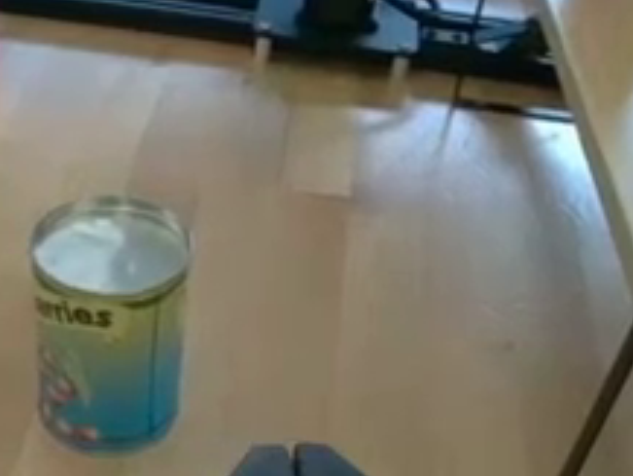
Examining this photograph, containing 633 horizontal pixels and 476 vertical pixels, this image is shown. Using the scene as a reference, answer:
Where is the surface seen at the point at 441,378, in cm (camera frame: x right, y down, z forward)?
(6.4, 7.3, 49.9)

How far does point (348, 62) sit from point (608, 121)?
367 mm

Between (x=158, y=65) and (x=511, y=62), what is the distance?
0.28 m

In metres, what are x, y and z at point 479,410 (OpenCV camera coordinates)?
(0.081, 0.088, 0.486)

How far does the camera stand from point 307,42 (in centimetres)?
74.6

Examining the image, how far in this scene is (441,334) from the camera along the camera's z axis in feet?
1.73

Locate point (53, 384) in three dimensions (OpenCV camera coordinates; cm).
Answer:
(-11.7, 6.5, 40.6)

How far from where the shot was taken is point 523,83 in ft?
2.56

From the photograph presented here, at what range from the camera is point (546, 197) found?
65.5 cm

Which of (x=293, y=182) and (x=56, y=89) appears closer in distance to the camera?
(x=293, y=182)

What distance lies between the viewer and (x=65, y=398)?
0.41m

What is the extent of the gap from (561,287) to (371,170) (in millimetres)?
149

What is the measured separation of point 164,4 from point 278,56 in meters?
0.10

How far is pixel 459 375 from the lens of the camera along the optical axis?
1.651ft

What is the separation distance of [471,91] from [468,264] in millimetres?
221

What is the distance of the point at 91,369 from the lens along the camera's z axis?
1.284ft

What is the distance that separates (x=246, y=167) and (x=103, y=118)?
0.368 feet

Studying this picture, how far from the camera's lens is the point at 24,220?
554mm

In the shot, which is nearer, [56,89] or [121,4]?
[56,89]

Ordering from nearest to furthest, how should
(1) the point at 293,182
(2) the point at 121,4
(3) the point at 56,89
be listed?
(1) the point at 293,182, (3) the point at 56,89, (2) the point at 121,4

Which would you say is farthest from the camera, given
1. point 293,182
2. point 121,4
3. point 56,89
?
point 121,4

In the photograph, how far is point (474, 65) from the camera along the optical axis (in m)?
0.78
